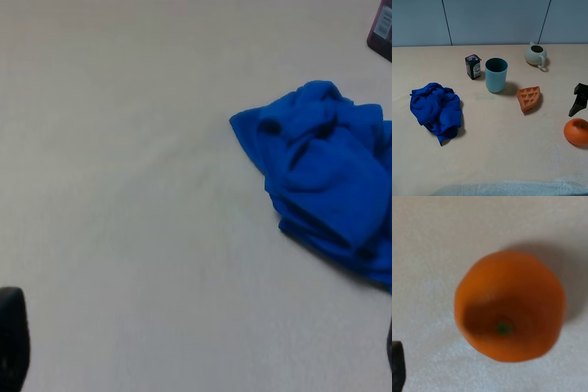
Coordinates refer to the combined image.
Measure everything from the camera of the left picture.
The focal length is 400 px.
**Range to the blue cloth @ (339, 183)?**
approx. 32.9 cm

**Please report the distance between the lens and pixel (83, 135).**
approx. 42.4 cm

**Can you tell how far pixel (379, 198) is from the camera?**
approx. 31.9 cm

